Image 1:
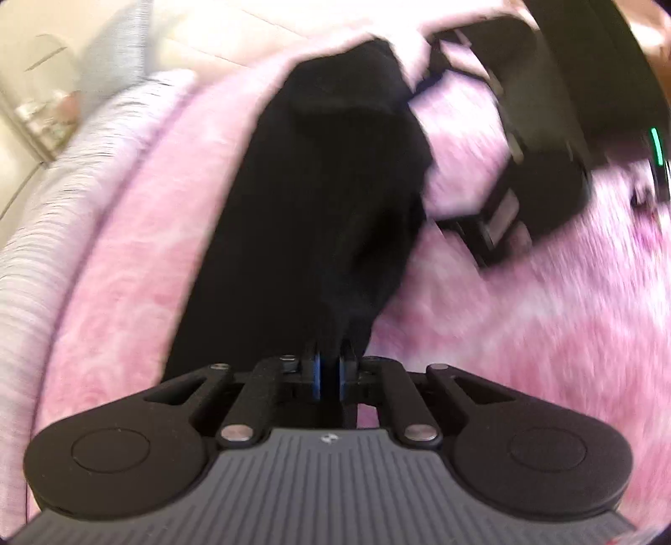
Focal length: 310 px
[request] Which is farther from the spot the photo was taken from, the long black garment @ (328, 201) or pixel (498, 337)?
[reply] The long black garment @ (328, 201).
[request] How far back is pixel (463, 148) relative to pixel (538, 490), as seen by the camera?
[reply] 0.219 m.
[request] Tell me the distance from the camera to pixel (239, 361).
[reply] 0.209 m.
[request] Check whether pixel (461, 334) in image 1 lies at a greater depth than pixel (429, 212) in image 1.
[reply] No.
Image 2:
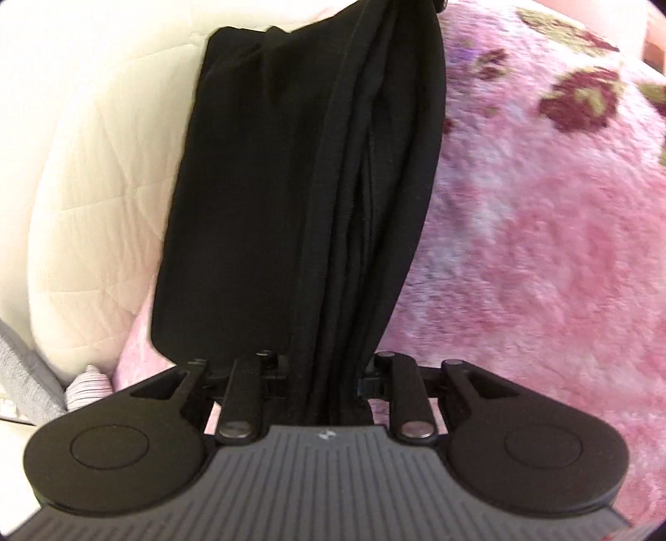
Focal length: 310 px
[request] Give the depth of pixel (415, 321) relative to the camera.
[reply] 0.177 m.
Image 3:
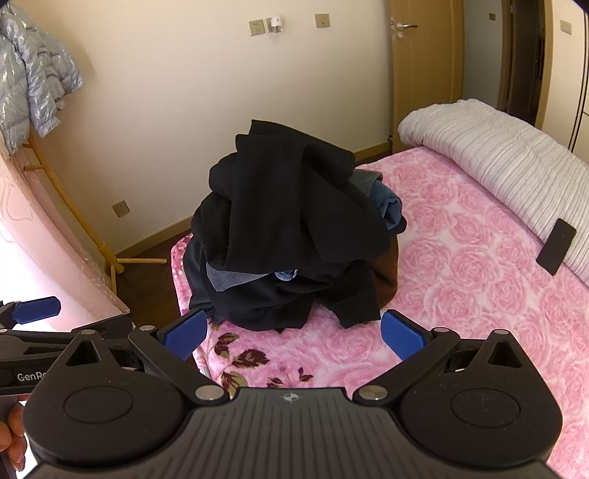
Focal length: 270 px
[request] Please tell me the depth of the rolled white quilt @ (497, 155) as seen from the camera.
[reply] 0.645 m.
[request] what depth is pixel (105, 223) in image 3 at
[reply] 1.291 m.
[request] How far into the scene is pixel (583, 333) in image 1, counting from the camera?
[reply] 0.133 m.
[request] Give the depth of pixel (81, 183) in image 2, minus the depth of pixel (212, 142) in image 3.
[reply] -0.992 m.
